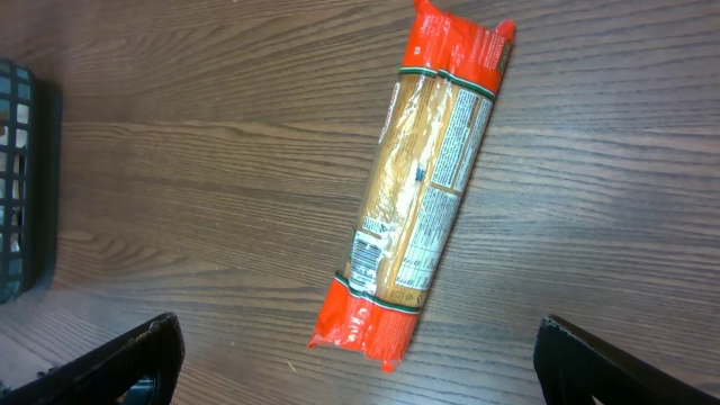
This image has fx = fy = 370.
The along-axis distance from the fingertips to the white barcode label located at [366, 254] works out to 6.9 inches.
